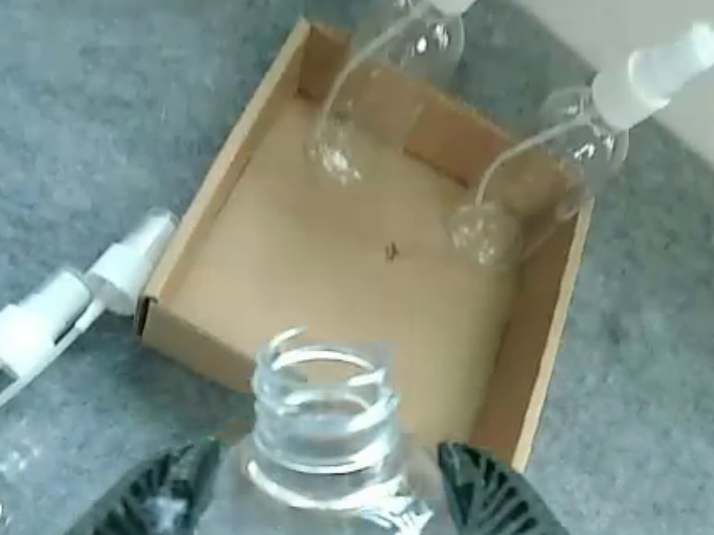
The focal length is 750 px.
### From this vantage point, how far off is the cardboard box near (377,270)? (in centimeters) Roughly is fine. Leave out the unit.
34

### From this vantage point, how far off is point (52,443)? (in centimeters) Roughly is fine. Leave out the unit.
27

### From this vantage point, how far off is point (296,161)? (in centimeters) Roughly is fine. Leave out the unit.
35

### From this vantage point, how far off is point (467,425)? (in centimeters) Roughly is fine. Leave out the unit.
32

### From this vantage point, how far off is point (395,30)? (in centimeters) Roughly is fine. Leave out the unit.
29

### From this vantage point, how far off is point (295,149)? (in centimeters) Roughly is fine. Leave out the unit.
35

